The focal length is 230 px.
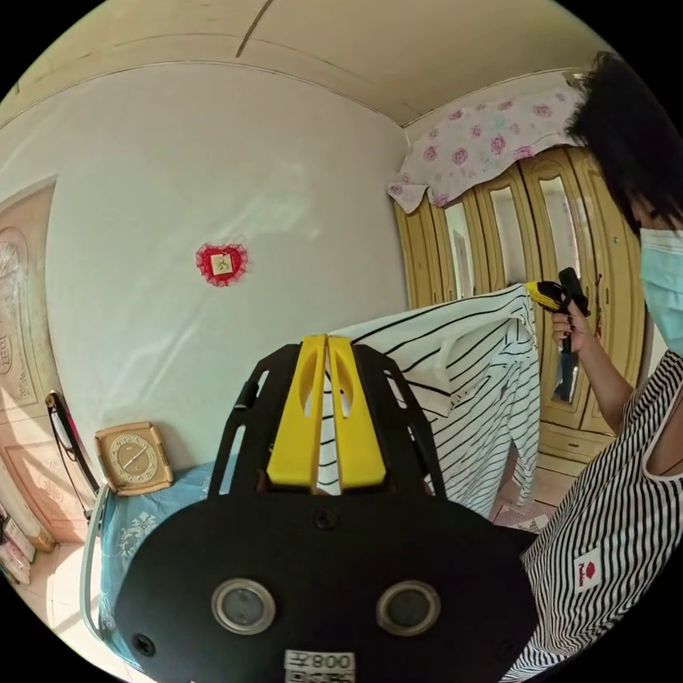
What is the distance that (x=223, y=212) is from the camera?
4.501 ft

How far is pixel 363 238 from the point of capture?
2.040 m

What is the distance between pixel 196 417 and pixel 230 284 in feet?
3.309

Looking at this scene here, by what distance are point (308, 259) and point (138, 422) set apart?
1.823 metres

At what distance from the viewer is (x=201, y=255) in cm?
134.5

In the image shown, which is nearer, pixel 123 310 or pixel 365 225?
pixel 123 310

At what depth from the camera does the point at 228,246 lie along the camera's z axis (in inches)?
56.64

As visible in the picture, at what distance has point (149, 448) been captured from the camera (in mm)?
1166

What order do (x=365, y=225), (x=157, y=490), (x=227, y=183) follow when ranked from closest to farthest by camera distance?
(x=157, y=490) → (x=227, y=183) → (x=365, y=225)

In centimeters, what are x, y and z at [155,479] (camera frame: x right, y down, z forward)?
(-130.1, 97.4, 110.4)

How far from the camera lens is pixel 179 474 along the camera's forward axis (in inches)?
49.44

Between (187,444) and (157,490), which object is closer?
(157,490)

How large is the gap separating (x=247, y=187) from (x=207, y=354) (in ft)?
4.226

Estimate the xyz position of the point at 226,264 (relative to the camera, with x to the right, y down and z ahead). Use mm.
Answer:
(-810, -556, 1457)

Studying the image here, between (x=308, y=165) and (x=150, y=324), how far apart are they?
1813 millimetres

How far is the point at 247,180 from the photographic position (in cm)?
141.8

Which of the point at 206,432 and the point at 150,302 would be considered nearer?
the point at 150,302

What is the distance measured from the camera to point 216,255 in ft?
4.604

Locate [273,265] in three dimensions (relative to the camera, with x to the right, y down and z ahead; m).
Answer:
(-0.514, -0.585, 1.647)

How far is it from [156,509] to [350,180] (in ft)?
10.111

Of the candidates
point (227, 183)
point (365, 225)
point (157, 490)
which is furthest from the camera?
point (365, 225)

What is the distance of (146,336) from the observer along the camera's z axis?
1192mm

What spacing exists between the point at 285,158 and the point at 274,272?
103.4 cm
